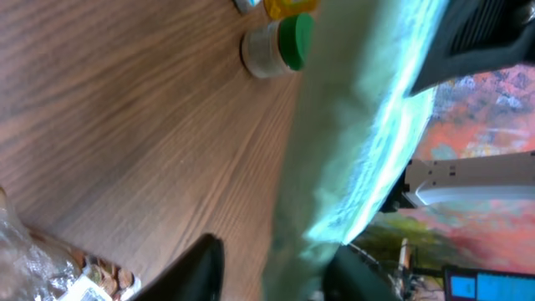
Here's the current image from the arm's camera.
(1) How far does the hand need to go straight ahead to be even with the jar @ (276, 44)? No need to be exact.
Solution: 11 inches
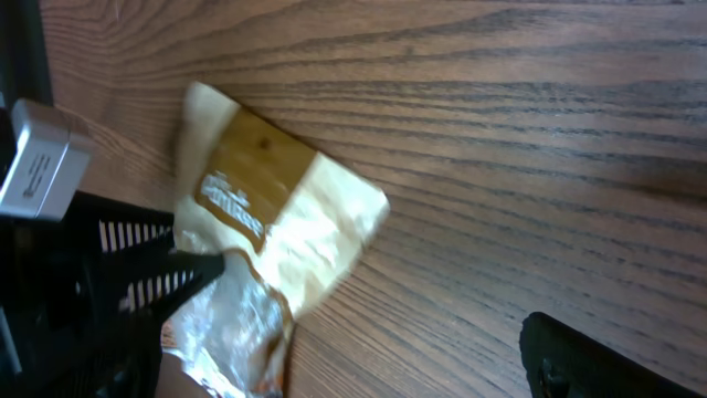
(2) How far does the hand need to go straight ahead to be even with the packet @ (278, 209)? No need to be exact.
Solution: 5 inches
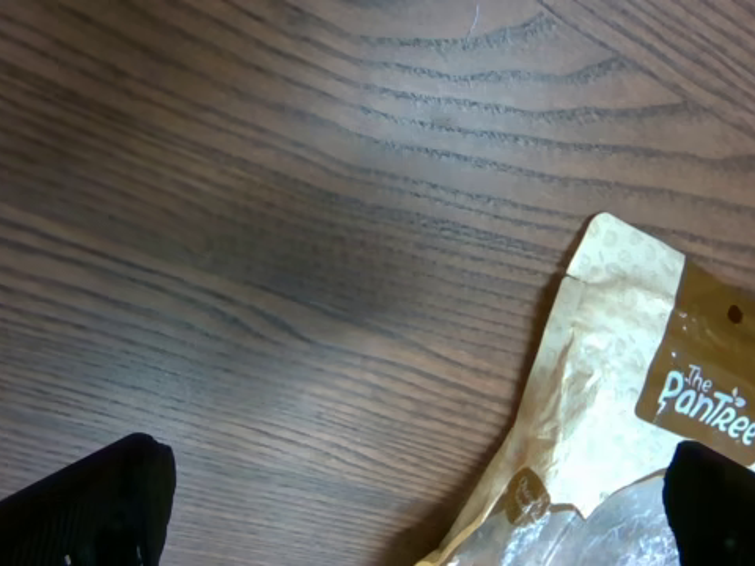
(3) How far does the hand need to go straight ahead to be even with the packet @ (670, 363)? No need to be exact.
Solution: 4 inches
